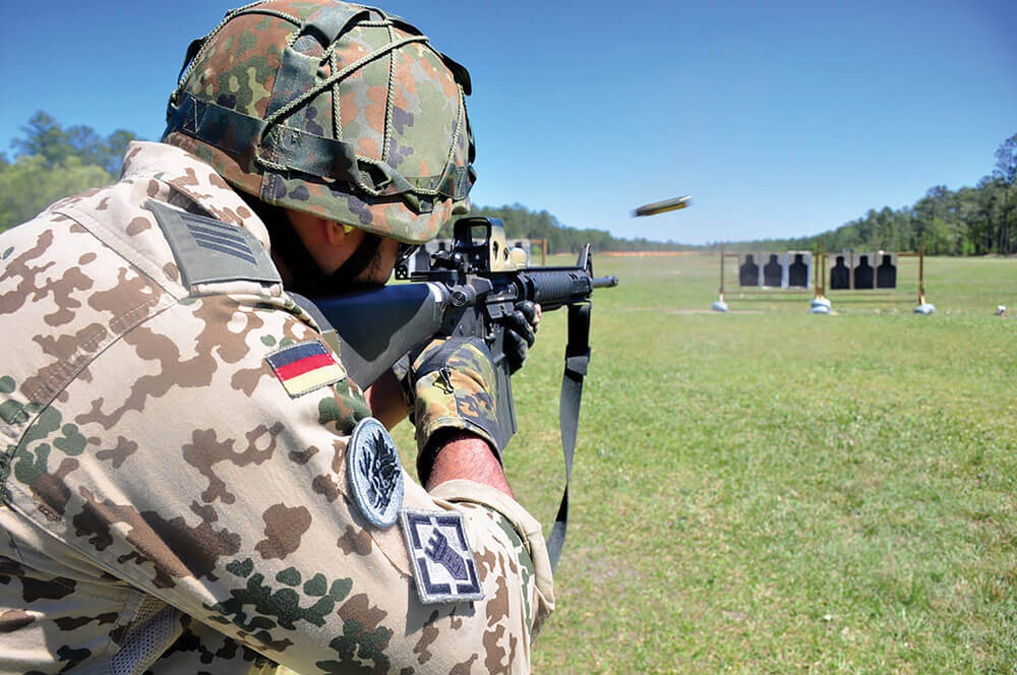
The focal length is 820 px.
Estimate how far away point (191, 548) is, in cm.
55.1
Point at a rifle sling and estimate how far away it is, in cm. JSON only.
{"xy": [570, 417], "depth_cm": 141.2}
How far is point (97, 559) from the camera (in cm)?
55.2
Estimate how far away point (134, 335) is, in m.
0.552
